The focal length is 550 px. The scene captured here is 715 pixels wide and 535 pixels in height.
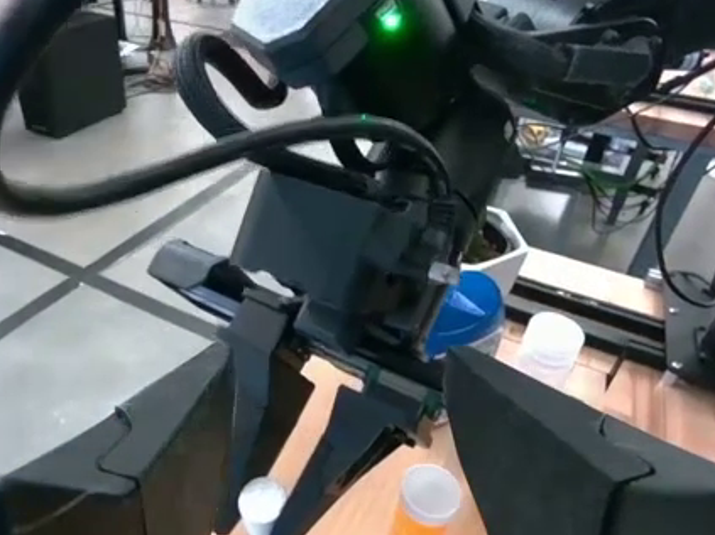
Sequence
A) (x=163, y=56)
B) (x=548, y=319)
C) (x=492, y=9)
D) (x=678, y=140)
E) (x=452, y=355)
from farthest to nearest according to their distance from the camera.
(x=163, y=56) > (x=678, y=140) > (x=548, y=319) > (x=492, y=9) > (x=452, y=355)

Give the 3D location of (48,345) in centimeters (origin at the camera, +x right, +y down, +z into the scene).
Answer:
(-100.8, 25.3, 168.2)

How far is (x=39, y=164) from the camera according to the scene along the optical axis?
274.5cm

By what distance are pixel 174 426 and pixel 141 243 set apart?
7.681ft

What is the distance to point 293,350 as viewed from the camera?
0.724ft

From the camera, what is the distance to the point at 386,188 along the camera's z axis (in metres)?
0.195

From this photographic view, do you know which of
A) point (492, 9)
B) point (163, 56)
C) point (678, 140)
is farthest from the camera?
point (163, 56)

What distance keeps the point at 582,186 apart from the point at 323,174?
2.661 metres

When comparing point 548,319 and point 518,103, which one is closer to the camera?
point 518,103

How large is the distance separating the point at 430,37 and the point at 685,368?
560 millimetres

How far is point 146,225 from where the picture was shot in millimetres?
2365

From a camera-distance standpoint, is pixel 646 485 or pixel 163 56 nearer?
pixel 646 485

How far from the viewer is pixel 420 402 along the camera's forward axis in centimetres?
20.8

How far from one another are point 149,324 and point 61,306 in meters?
0.341

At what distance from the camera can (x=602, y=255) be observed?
7.848 feet

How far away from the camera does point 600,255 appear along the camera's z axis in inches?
94.17

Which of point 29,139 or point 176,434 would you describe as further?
point 29,139

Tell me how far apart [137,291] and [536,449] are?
2.071 metres

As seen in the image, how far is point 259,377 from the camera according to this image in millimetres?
213

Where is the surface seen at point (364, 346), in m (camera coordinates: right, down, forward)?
(0.002, 0.030, 0.209)

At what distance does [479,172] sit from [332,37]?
0.083 metres

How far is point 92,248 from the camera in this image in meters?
2.167

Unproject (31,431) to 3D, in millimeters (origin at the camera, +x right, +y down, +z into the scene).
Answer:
(-895, 451, 1406)
